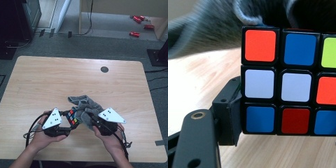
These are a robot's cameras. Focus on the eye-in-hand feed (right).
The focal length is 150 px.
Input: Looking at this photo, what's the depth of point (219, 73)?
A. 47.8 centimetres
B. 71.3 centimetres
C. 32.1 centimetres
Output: C. 32.1 centimetres
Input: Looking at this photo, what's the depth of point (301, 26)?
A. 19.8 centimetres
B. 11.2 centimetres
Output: B. 11.2 centimetres
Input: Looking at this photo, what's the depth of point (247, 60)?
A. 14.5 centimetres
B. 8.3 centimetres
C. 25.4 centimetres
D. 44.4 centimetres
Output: B. 8.3 centimetres
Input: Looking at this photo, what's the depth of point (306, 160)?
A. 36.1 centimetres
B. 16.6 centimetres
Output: B. 16.6 centimetres
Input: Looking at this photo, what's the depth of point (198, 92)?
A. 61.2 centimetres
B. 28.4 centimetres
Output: B. 28.4 centimetres
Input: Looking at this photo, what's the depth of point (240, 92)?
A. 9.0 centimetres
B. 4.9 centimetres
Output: A. 9.0 centimetres
